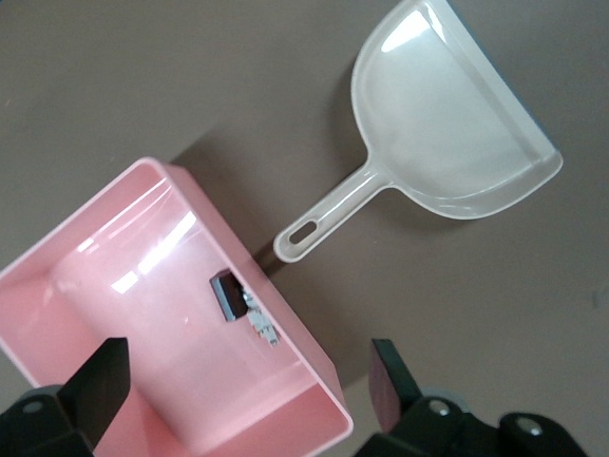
Input: Can you tell me how I should move the hand, sideways, vertically and forward or back, to get to the pan seen at (x=452, y=139)? I need it in inches. Roughly is fine. Write numbers in words.
Output: right eight inches; up four inches; forward eleven inches
Input: What's the remaining forward stroke to the handle seen at (x=348, y=197)? I need it in inches. Roughly is fine. Write numbers in words.
Output: eleven inches
Input: Which direction, left or right, aligns the end effector with the handle seen at (x=348, y=197)?
Output: right
Input: Need the vertical delta between the gripper's pointing axis and the handle seen at (x=348, y=197) in tool coordinates. I need it in inches. Roughly is fine. Write numbers in words.
Output: up two inches
